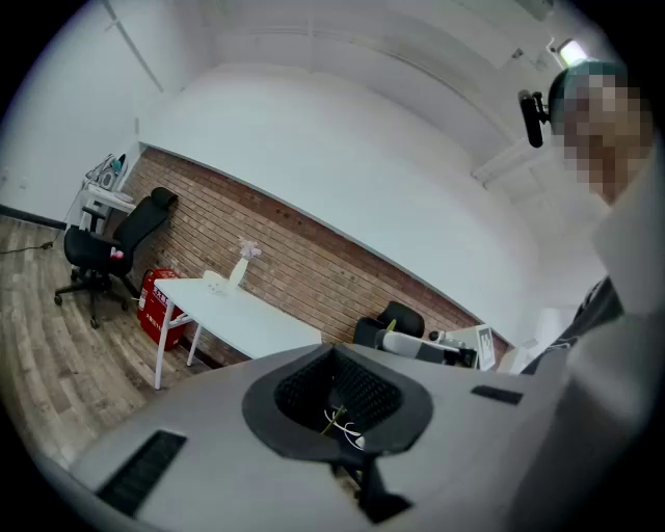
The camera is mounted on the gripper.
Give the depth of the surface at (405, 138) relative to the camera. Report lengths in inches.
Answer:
43.4 inches.
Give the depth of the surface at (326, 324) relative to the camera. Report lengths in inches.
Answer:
43.8 inches.
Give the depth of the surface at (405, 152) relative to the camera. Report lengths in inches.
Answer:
43.1 inches.
